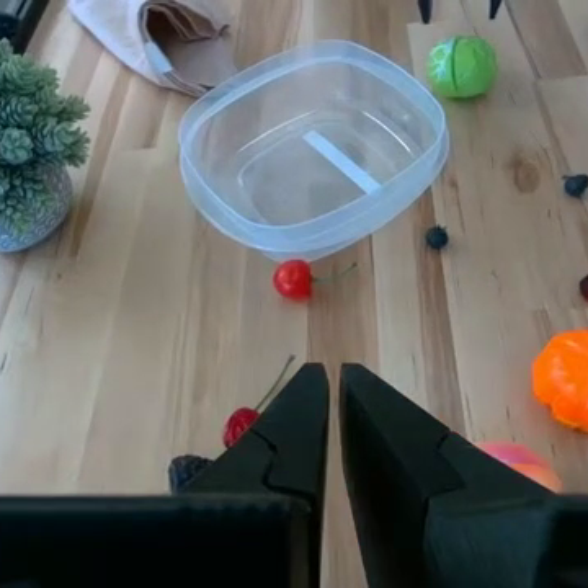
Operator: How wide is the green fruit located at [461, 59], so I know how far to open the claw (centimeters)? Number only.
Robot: 5.1
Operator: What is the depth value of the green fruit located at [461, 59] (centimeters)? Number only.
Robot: 39.8
